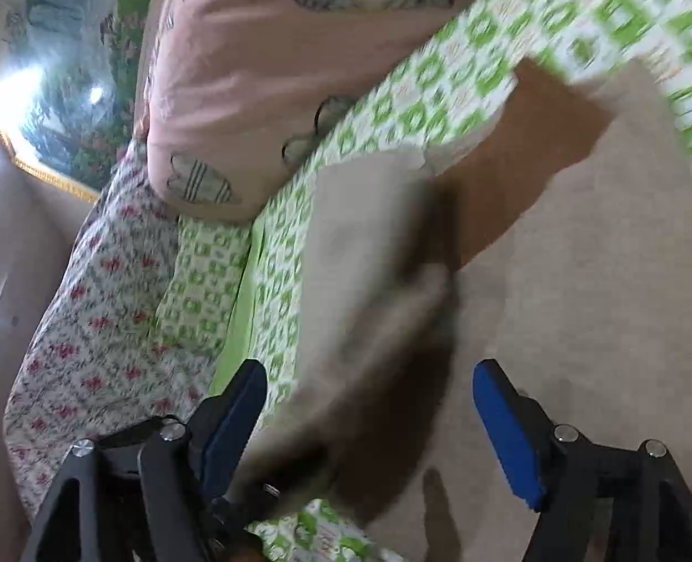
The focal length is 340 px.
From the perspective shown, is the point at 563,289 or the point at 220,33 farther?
the point at 220,33

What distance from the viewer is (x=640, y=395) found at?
3.28 inches

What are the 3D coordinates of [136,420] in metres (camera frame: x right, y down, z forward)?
(-0.506, 0.331, 0.664)

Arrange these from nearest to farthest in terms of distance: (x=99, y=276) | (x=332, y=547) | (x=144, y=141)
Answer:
1. (x=332, y=547)
2. (x=99, y=276)
3. (x=144, y=141)

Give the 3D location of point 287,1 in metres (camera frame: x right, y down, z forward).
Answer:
(-0.078, -0.339, 0.312)

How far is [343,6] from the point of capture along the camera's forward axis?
0.314 m

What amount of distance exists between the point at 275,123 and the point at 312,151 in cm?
8.2

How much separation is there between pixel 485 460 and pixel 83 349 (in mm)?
835

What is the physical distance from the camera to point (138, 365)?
2.324ft

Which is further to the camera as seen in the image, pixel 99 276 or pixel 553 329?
pixel 99 276

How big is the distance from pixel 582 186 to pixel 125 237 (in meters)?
0.904

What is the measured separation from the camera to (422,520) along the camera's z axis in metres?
0.163

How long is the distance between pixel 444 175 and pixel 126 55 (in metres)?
0.905

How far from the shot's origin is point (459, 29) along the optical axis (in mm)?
283

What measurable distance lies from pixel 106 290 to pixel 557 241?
872 mm

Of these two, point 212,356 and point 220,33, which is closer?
point 220,33

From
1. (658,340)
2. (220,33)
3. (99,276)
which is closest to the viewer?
(658,340)

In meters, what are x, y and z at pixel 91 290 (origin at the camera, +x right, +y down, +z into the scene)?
(-0.613, 0.025, 0.658)

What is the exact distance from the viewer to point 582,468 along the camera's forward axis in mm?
57

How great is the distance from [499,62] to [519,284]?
193mm

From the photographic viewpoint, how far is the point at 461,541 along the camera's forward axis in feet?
0.438

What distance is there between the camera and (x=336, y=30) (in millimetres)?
344

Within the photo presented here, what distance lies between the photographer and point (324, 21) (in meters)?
0.335
